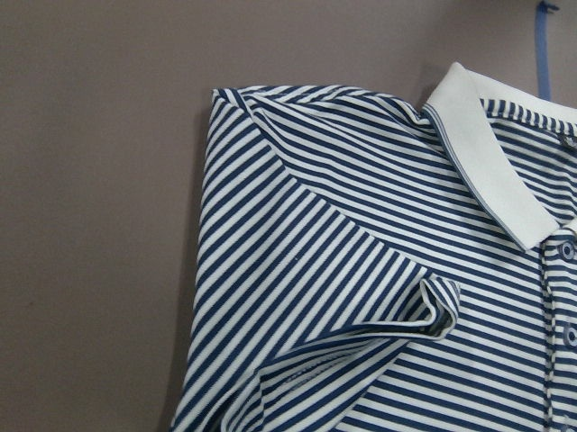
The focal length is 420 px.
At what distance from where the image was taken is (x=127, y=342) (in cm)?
17.6

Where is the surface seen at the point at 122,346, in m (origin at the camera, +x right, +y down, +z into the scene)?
(-0.070, 0.053, 0.175)

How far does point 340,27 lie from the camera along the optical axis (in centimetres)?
26.4

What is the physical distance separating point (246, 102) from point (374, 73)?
0.302 feet

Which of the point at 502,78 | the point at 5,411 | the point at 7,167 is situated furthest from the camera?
the point at 502,78

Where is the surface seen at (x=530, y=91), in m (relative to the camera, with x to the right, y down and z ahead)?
(0.168, -0.088, 0.290)

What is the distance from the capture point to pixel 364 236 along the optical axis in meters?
0.21

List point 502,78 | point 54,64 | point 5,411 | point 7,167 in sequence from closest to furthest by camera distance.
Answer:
point 5,411 → point 7,167 → point 54,64 → point 502,78

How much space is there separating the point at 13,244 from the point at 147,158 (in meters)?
0.07

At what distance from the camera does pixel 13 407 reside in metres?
0.16

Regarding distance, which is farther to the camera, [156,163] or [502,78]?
[502,78]

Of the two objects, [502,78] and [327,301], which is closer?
[327,301]

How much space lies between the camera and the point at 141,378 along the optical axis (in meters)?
0.17

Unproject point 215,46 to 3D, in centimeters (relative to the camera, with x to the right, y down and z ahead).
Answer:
(-4.1, -9.7, 23.5)

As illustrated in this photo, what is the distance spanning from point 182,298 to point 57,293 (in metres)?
0.05

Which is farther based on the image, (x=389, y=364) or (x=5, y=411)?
(x=389, y=364)

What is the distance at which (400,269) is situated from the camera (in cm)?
21.2

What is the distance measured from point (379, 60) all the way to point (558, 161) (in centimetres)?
13.3

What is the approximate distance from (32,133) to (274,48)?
13.6cm

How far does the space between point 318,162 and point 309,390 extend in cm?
11.4

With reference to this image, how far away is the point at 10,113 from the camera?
195mm

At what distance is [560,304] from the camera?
227mm

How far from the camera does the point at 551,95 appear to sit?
0.964 feet
